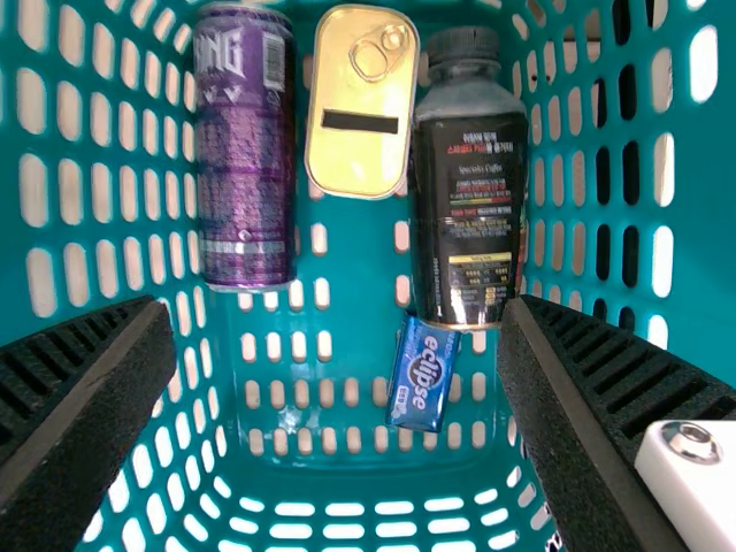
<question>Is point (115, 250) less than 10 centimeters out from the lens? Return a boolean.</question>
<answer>False</answer>
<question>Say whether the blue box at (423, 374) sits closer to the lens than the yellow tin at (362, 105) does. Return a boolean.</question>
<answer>False</answer>
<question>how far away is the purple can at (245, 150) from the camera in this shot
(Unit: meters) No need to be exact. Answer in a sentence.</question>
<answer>The distance from the camera to the purple can at (245, 150) is 0.24 meters.</answer>
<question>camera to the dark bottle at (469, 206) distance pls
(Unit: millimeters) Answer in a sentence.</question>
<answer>In this image, the depth of the dark bottle at (469, 206) is roughly 239 millimeters.</answer>
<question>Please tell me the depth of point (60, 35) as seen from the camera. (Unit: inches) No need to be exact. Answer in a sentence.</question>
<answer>Measured from the camera, point (60, 35) is 7 inches away.</answer>
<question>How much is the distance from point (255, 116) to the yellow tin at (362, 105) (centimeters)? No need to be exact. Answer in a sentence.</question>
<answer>The distance from point (255, 116) to the yellow tin at (362, 105) is 6 centimeters.</answer>
